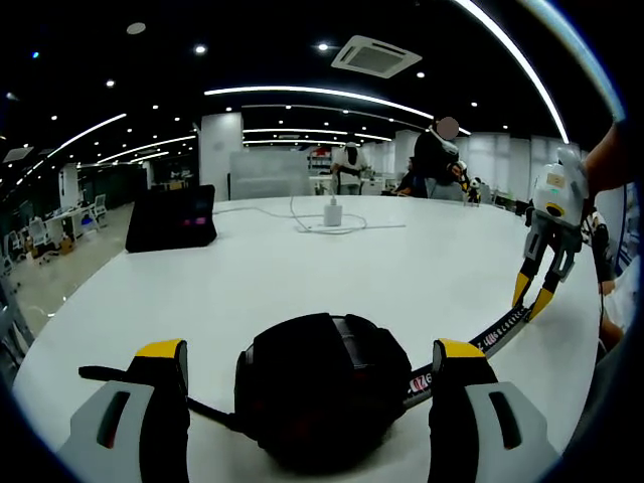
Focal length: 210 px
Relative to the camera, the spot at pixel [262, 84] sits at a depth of 286 cm.
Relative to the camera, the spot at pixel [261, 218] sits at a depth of 65 cm.
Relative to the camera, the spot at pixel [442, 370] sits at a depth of 7 cm.
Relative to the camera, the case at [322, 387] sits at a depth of 6 cm.
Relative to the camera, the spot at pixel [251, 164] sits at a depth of 113 cm.
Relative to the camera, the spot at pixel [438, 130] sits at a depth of 120 cm.
